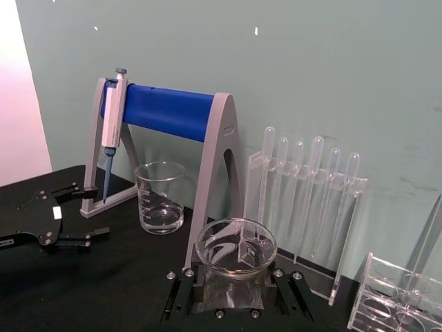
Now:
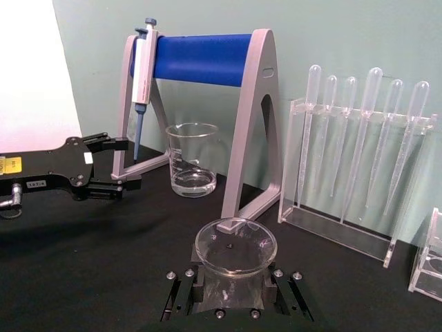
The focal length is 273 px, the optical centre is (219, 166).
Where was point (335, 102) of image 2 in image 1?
[288, 158]
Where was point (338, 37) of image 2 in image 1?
[291, 100]
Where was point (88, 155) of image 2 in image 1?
[56, 210]
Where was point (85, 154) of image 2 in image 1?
[54, 208]
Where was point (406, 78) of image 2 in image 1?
[345, 143]
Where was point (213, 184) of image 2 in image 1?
[180, 220]
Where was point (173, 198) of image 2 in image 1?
[141, 235]
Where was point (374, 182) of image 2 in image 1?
[323, 226]
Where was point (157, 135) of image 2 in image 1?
[126, 165]
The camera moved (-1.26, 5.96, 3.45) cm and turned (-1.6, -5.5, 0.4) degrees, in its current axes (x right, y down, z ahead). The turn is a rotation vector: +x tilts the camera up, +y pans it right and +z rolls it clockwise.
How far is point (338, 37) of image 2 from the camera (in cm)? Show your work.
Same point in image 1: (291, 100)
Lens distortion: small
Without the rotation = (291, 100) rotated by (1.6, 5.5, -0.4) degrees = (320, 89)
Parallax in y = 89 - 37 = 52 px
Pixels from centre = 89 - 166 = -77 px
Depth = (focal length * move down - pixels from centre * move ahead) / parallax = (273 * 5.96 - (-77) * 3.45) / 52 = (1627.08 - (-265.65)) / 52 = 1892.73 / 52 = 36.4 cm
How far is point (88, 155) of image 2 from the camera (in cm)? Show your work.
Same point in image 1: (56, 210)
Lens distortion: small
Without the rotation = (56, 210) rotated by (1.6, 5.5, -0.4) degrees = (91, 201)
Parallax in y = 201 - 155 = 46 px
Pixels from centre = 201 - 166 = 35 px
Depth = (focal length * move down - pixels from centre * move ahead) / parallax = (273 * 5.96 - 35 * 3.45) / 46 = (1627.08 - 120.75) / 46 = 1506.33 / 46 = 32.7 cm
